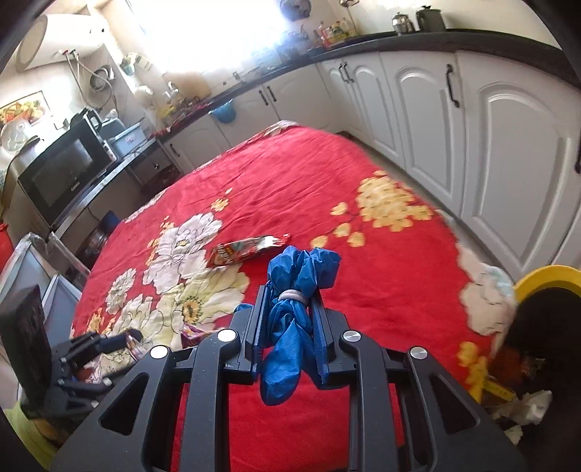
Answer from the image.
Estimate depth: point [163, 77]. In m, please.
About 1.403 m
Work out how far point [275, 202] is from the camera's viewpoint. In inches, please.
About 12.2 in
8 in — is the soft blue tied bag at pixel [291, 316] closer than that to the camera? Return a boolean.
True
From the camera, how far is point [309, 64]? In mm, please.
About 1215 mm
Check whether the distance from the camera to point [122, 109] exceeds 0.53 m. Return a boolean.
True
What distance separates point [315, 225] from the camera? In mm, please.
About 249 mm
